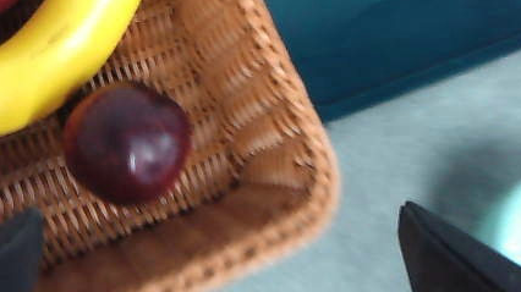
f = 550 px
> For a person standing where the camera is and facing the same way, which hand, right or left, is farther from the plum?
right
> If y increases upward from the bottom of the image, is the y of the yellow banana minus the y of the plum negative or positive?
positive
